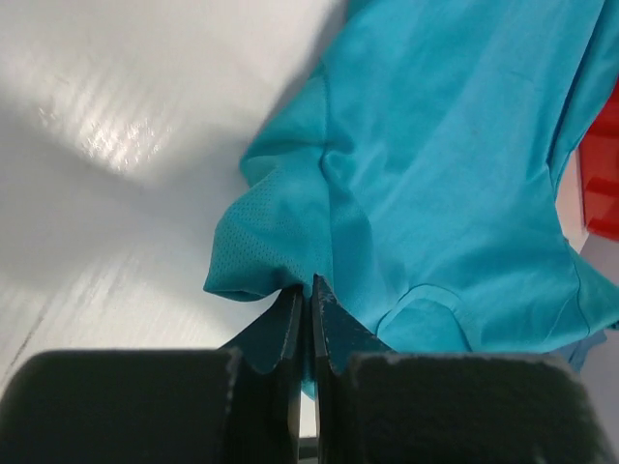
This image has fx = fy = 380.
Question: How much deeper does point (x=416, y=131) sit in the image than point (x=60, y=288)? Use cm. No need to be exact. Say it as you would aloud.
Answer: nine centimetres

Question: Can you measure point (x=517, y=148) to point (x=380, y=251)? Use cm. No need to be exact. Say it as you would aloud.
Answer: sixteen centimetres

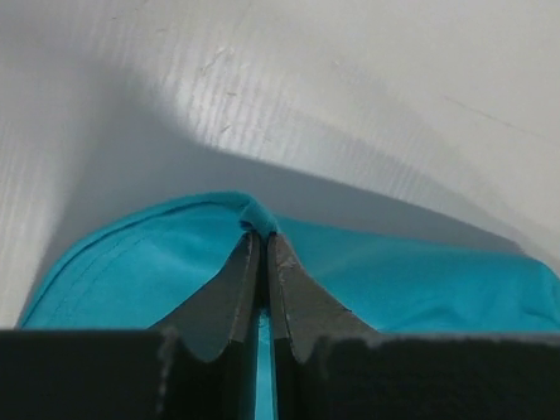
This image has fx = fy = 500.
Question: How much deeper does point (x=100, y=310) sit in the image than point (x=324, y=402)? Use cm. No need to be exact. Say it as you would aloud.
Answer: twenty centimetres

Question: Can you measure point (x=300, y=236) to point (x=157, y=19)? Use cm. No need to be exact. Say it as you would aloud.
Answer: twelve centimetres

